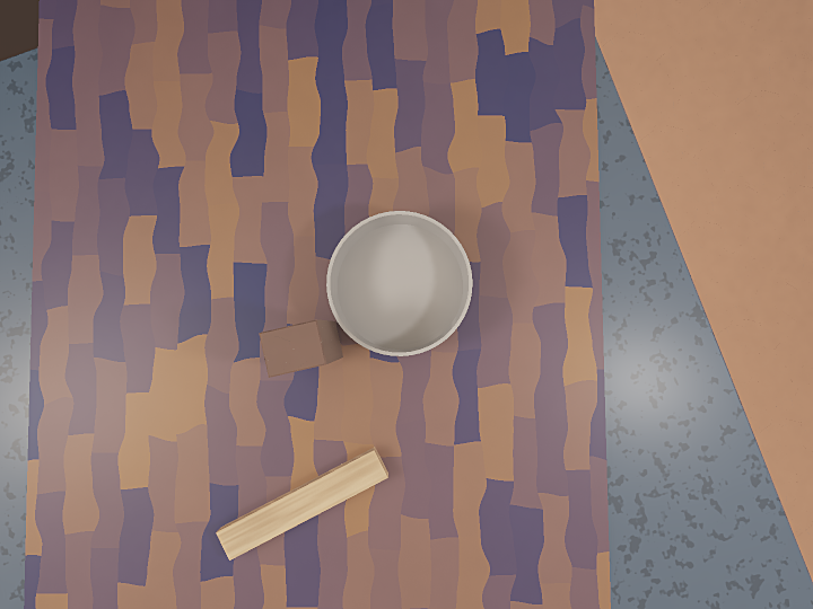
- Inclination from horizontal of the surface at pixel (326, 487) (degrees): 0
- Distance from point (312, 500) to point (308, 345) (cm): 12.4
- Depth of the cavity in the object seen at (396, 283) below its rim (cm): 2.7
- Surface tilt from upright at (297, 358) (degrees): 90
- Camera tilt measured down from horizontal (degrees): 87
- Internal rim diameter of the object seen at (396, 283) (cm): 8.9
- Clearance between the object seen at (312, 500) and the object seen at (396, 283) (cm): 6.7
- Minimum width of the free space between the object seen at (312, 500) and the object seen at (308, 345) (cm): 6.6
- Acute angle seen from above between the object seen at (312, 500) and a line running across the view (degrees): 27
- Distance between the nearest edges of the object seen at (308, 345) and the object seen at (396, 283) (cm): 0.5
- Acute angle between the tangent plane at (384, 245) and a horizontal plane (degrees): 0
